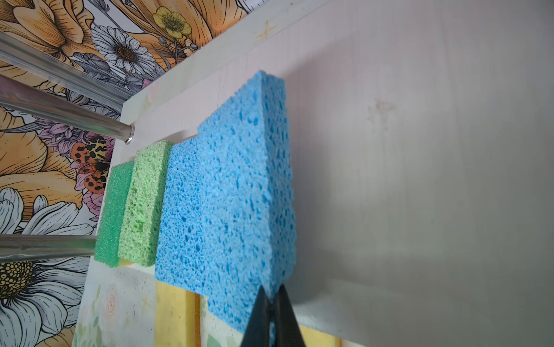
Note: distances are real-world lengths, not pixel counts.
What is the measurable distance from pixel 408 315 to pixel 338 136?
8.8cm

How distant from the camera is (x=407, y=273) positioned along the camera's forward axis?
8.7 cm

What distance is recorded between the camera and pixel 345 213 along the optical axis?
0.11m

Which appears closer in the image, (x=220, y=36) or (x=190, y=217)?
(x=190, y=217)

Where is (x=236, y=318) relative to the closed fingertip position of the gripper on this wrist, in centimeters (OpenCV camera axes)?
(-1.7, 1.5, 0.7)

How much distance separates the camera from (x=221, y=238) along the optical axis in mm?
110

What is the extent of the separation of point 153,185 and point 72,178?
520 mm

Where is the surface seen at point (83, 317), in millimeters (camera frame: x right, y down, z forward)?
(-446, 293, 457)

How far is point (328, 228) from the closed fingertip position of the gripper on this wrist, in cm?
4.6

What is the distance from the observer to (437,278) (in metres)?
0.08

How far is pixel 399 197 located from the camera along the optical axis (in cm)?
9.4

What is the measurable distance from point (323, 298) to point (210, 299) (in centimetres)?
6.8

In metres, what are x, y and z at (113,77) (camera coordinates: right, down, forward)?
(-0.428, -0.271, 0.526)

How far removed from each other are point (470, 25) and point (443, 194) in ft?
0.25

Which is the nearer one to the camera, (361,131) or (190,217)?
(361,131)

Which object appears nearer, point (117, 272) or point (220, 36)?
point (220, 36)

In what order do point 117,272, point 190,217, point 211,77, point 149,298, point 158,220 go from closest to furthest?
1. point 190,217
2. point 158,220
3. point 211,77
4. point 149,298
5. point 117,272

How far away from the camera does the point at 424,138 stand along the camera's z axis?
0.09 meters

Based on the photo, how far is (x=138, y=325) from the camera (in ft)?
1.04

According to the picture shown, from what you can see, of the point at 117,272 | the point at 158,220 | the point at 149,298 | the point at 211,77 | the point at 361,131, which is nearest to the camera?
the point at 361,131

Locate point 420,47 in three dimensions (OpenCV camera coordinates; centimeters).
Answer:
(7.7, -6.6, 10.0)

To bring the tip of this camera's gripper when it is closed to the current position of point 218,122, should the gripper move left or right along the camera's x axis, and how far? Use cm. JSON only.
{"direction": "left", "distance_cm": 3.0}

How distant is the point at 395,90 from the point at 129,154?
343mm

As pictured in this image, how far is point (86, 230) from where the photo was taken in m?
0.53

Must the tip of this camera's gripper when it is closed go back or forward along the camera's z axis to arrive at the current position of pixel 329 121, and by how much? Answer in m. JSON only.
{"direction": "forward", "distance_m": 0.027}

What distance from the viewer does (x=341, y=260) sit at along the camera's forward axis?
103mm

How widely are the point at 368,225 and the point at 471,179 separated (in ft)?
0.14
